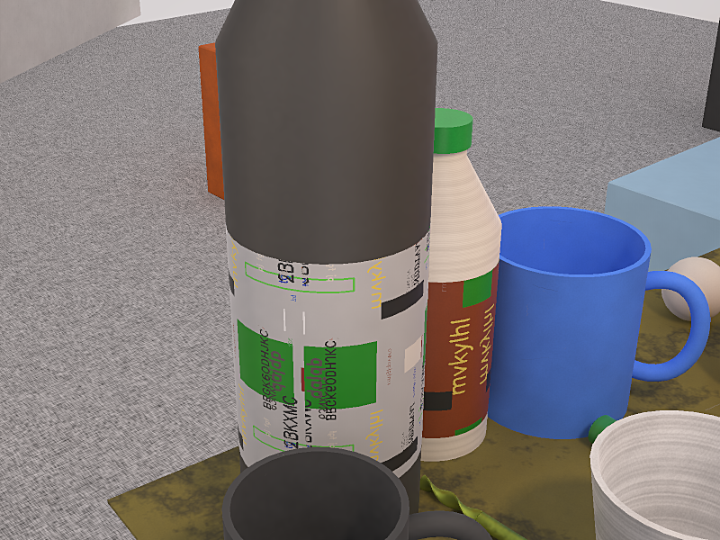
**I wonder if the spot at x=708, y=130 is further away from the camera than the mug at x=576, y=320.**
Yes.

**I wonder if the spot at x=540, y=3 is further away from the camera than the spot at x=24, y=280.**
Yes.

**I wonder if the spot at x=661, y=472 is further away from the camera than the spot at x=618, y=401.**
No.

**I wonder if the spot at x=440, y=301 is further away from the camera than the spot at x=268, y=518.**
Yes.

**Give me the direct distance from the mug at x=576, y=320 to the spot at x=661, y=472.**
Straight line: 9.9 cm.

